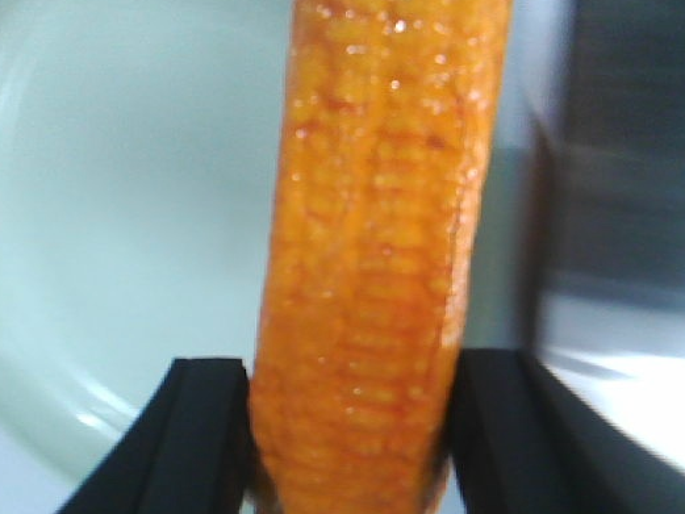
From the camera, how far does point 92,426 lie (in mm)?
223

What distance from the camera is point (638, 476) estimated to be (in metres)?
0.083

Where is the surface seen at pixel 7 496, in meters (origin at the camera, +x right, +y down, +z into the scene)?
(-0.130, 0.092, 0.256)

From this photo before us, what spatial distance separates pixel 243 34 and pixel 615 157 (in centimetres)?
11.7

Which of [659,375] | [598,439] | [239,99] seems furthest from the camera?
[239,99]

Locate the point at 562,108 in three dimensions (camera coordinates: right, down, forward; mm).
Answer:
(52, -35, 154)

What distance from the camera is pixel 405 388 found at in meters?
0.100

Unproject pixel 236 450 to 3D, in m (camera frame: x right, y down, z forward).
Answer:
(-0.016, 0.029, 0.100)

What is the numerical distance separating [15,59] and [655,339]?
0.696ft

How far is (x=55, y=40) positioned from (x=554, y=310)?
179 mm

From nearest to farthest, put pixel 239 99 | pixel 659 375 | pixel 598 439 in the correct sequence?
pixel 598 439 < pixel 659 375 < pixel 239 99

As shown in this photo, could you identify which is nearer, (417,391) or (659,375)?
(417,391)

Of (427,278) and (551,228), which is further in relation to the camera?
(551,228)

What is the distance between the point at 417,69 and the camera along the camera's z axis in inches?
3.61

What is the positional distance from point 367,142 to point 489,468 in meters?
0.049

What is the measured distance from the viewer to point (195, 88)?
0.209 metres

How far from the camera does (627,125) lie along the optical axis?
0.492ft

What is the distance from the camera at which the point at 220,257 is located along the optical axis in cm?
21.4

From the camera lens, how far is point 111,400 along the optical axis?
0.744 feet

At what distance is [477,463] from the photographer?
98mm

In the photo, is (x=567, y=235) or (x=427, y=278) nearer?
(x=427, y=278)

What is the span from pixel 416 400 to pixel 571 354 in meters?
0.073

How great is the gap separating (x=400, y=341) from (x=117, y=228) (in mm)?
153
